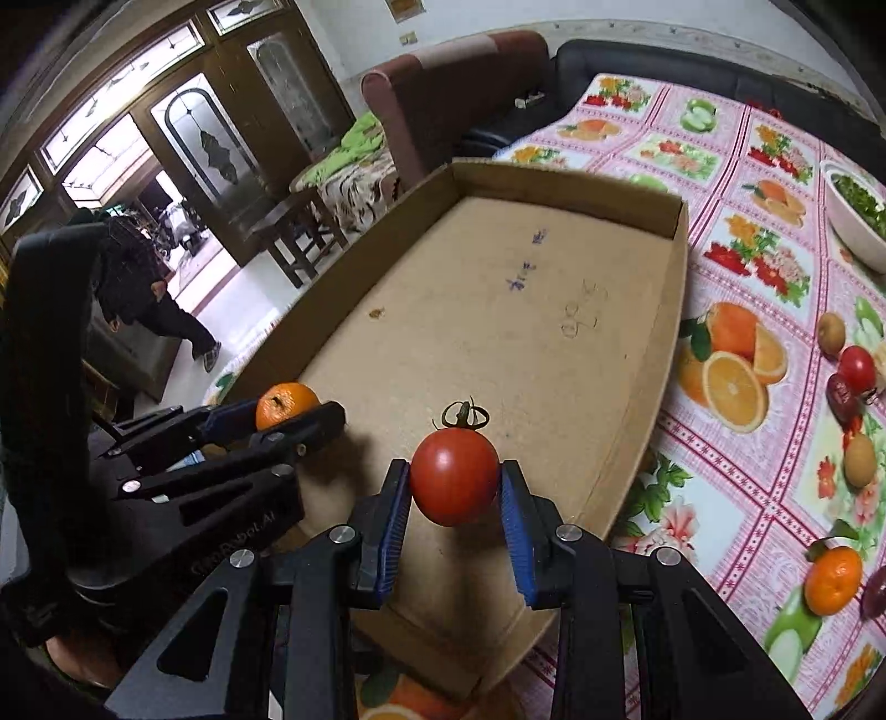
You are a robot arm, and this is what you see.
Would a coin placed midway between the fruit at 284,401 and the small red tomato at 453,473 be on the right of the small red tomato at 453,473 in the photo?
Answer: no
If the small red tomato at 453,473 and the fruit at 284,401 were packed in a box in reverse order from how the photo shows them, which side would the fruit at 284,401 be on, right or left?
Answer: right
